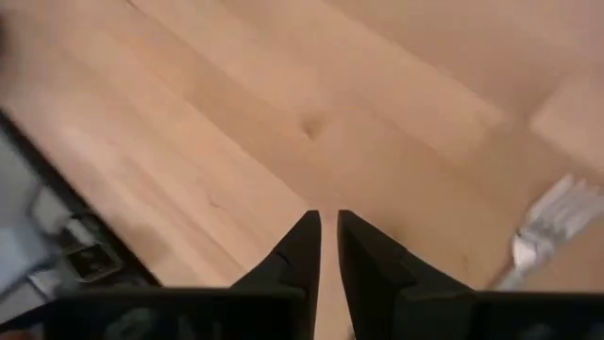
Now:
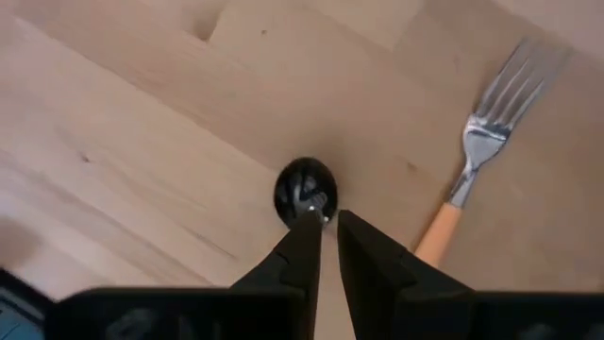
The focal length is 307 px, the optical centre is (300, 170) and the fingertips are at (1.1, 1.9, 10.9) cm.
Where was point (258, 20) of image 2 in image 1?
[352, 131]
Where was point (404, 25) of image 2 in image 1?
[469, 148]
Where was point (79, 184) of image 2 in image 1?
[206, 220]
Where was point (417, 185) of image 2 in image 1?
[467, 272]
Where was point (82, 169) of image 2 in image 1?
[210, 211]
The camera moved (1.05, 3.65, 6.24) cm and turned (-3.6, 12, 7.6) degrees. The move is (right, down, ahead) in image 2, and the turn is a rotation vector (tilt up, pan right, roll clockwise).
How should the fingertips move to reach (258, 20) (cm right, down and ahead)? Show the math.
In image 1: (352, 131)
Lens distortion: small
Without the rotation = (352, 131) rotated by (3.6, -12, -7.6) degrees = (281, 109)
Shift in y = 109 - 20 = 89 px
Pixels from centre = 109 - 170 = -61 px
Depth = (focal length * move down - pixels from centre * move ahead) / shift = (307 * 3.65 - (-61) * 6.24) / 89 = (1120.55 - (-380.64)) / 89 = 1501.19 / 89 = 16.9 cm
Right of the camera = (x - centre x) * depth / focal length = (258 - 300) * 16.9 / 307 = -2.3 cm
Down from the camera = (y - centre y) * depth / focal length = (20 - 170) * 16.9 / 307 = -8.3 cm
Offset = (right, down, depth) - fingertips = (-2.3, -8.3, 16.9) - (1.1, 1.9, 10.9) = (-3.4, -10.2, 6.0) cm
Between the fingers? no
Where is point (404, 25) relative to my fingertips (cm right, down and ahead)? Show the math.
In image 1: (469, 148)
Lens distortion: small
Without the rotation = (469, 148) rotated by (3.6, -12, -7.6) degrees = (389, 115)
Shift in y = 115 - 25 = 90 px
Pixels from centre = 115 - 170 = -55 px
Depth = (focal length * move down - pixels from centre * move ahead) / shift = (307 * 3.65 - (-55) * 6.24) / 90 = (1120.55 - (-343.2)) / 90 = 1463.75 / 90 = 16.3 cm
Right of the camera = (x - centre x) * depth / focal length = (404 - 300) * 16.3 / 307 = 5.5 cm
Down from the camera = (y - centre y) * depth / focal length = (25 - 170) * 16.3 / 307 = -7.7 cm
Offset = (right, down, depth) - fingertips = (5.5, -7.7, 16.3) - (1.1, 1.9, 10.9) = (4.4, -9.6, 5.4) cm
Between the fingers? no
